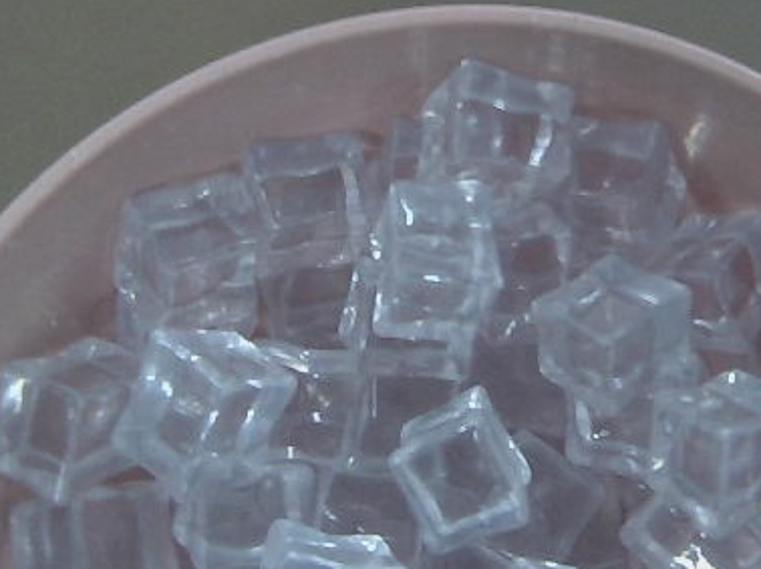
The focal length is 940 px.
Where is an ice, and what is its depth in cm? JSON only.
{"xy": [57, 405], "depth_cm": 17.0}
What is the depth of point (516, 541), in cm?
18.9
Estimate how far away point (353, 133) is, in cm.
18.1
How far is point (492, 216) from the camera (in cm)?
18.1
